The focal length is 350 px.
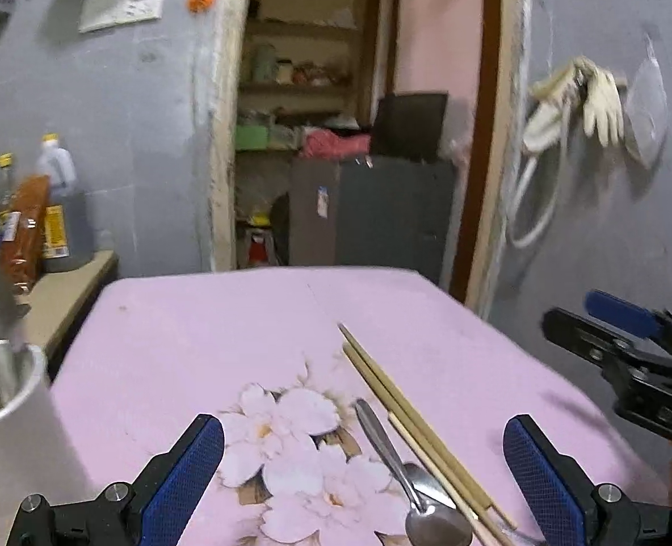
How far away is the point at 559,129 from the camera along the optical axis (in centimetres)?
67.3

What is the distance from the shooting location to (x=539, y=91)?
2.267ft

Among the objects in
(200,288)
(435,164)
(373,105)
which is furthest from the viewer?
(373,105)

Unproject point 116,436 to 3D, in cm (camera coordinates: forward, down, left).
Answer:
(20.0, 11.3, 16.7)

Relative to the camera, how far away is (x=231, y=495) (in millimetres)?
170

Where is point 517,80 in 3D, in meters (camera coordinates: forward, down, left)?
(0.749, -0.544, -0.472)

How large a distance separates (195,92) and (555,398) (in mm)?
724

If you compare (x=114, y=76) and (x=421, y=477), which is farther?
(x=114, y=76)

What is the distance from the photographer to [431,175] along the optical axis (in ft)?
4.000

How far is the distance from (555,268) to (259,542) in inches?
37.37

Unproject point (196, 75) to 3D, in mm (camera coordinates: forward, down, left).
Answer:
(551, -383, 267)

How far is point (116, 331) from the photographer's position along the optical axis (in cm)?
32.3

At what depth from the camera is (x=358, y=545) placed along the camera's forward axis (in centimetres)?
14.3

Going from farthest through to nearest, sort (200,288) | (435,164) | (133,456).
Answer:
1. (435,164)
2. (200,288)
3. (133,456)

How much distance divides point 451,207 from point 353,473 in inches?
48.99

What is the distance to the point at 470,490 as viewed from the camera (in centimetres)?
17.5

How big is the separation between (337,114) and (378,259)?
109.5 centimetres

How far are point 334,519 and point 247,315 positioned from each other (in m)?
0.248

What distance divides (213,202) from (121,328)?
38.5cm

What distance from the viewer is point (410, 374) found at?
29.4 cm

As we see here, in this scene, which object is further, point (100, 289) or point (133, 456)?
point (100, 289)

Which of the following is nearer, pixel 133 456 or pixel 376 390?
pixel 133 456

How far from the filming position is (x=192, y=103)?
57.0 cm
